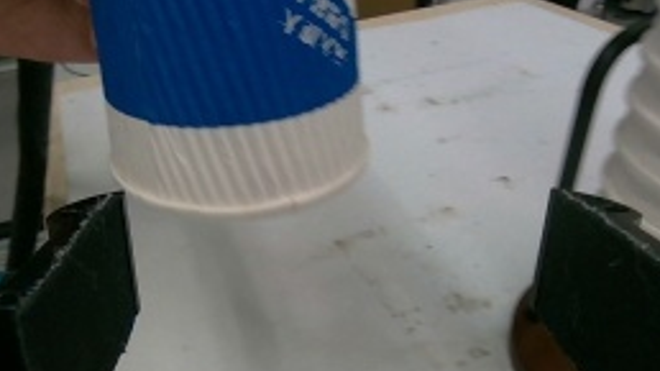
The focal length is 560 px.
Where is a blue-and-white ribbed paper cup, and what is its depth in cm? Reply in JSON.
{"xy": [226, 21], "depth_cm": 11.8}
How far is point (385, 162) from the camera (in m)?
0.371
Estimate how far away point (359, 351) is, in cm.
24.7
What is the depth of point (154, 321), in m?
0.271
